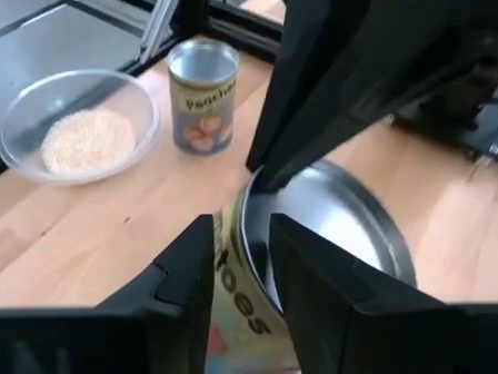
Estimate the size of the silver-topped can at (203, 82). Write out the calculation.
Real span ≈ 11.4 cm
Edges: (203, 39), (203, 154)
Span in the image = 154 - 39 = 115 px
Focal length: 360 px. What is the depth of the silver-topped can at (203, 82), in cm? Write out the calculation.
Distance = focal length * real span / span in the image = 360 * 11.4 / 115 = 35.7 cm
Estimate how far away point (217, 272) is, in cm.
11.2
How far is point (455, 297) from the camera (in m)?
0.30
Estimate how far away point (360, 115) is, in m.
0.10
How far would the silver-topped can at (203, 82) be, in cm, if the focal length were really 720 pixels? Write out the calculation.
Distance = focal length * real span / span in the image = 720 * 11.4 / 115 = 71.4 cm
